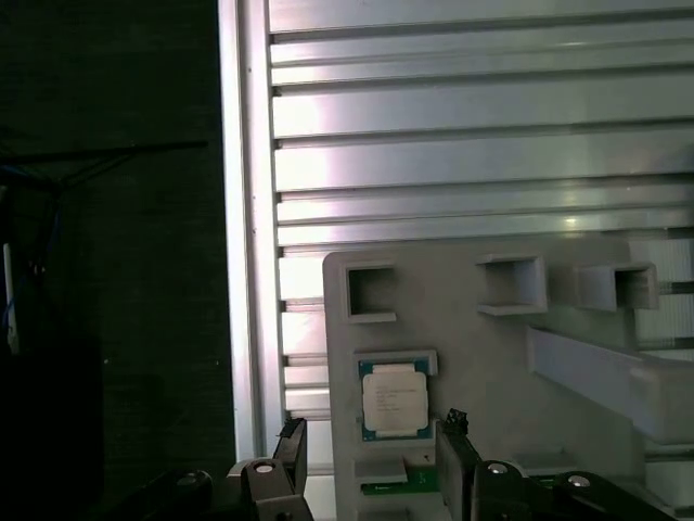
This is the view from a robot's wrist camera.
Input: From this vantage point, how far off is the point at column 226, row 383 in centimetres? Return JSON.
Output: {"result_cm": 115.5}
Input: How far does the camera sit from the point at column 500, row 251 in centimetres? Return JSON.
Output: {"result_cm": 30.7}
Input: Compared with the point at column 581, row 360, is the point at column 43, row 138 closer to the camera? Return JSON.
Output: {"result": false}
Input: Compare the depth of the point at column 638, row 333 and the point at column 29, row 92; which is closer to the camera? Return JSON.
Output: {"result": "point at column 638, row 333"}
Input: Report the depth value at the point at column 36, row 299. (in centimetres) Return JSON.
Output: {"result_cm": 116.3}
